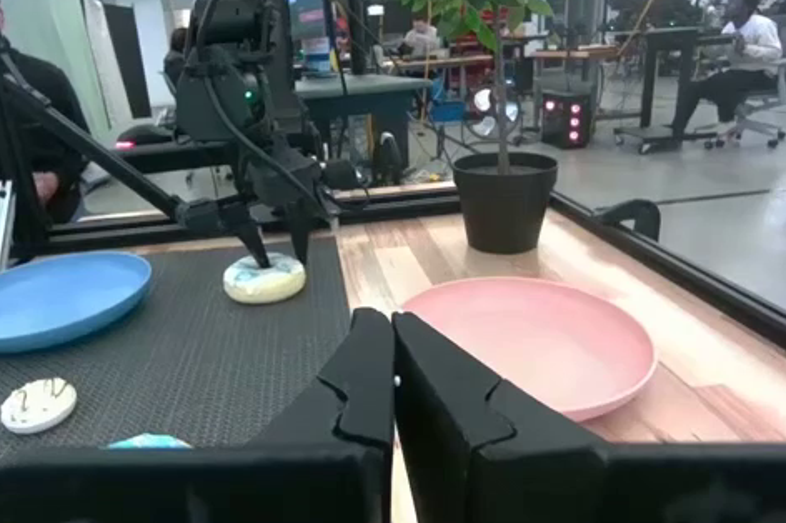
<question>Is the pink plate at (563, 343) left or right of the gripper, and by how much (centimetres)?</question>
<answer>16.8 centimetres to the right</answer>
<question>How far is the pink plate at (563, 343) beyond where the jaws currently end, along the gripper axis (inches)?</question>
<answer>10.9 inches</answer>
